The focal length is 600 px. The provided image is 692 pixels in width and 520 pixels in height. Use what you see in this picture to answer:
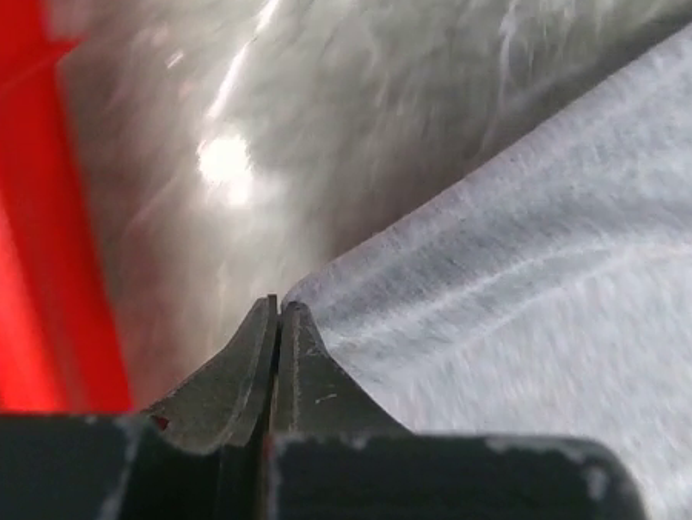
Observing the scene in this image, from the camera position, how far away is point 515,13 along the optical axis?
0.160m

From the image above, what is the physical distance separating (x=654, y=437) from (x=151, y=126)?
0.211 metres

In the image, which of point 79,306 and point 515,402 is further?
point 515,402

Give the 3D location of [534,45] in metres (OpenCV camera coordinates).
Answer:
(0.051, -0.058, 0.164)

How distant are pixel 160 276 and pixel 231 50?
80 mm

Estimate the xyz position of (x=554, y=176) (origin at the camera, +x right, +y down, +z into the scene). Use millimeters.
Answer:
(62, -25, 183)

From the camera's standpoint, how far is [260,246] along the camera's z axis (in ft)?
0.642

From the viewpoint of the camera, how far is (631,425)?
9.11 inches

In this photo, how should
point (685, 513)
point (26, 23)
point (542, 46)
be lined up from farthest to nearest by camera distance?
point (685, 513) → point (542, 46) → point (26, 23)

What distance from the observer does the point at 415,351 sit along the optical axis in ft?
0.704

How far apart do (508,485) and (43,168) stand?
0.503 feet

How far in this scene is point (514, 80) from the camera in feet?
0.555

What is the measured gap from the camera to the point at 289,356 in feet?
0.345

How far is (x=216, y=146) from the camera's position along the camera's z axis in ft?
0.582

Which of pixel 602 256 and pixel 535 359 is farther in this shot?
pixel 535 359

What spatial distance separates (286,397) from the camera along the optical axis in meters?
0.088

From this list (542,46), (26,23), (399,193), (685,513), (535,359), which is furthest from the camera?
(685,513)

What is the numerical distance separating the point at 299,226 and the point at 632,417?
0.144 metres

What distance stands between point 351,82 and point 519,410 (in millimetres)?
137

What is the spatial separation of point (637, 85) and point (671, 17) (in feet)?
0.060

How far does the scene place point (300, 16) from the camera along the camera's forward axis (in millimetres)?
158

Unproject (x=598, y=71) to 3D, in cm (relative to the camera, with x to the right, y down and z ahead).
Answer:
(7.0, -5.2, 16.9)
